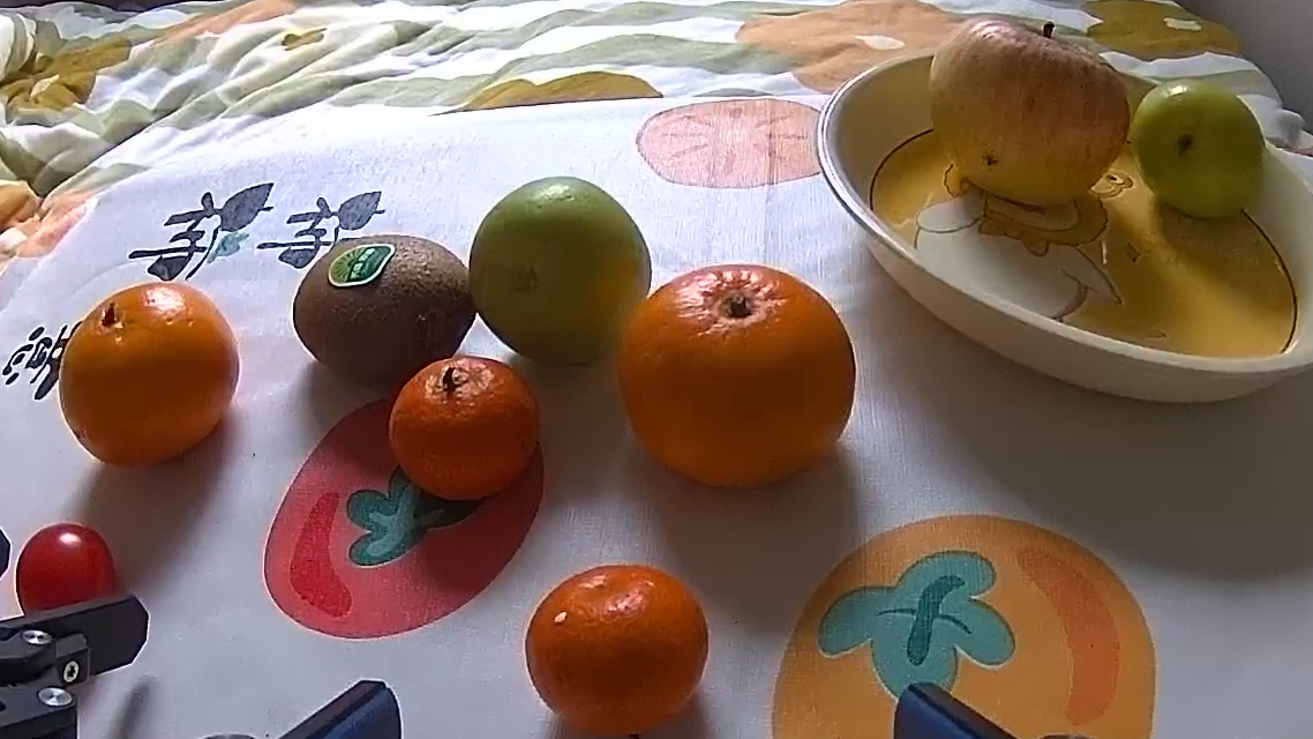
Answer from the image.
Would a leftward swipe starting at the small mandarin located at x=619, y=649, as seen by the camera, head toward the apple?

no

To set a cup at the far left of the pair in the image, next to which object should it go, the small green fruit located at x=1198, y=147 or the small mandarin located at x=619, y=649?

the small mandarin

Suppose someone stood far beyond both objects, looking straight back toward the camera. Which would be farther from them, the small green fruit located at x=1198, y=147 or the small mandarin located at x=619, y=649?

the small mandarin

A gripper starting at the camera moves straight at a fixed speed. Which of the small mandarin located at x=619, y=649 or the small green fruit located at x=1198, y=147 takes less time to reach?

the small mandarin

